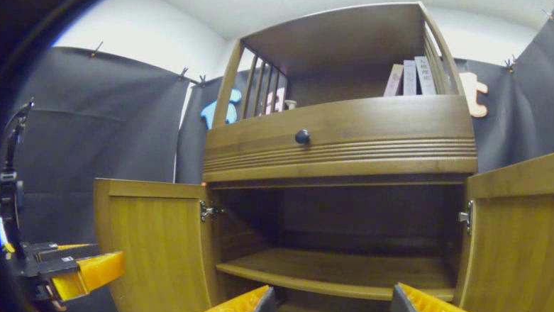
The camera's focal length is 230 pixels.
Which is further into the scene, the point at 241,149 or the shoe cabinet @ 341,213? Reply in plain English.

In terms of distance to the camera, between the point at 241,149 and the shoe cabinet @ 341,213 the larger belongs to the shoe cabinet @ 341,213.

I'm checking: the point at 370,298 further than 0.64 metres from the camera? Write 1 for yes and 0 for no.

0

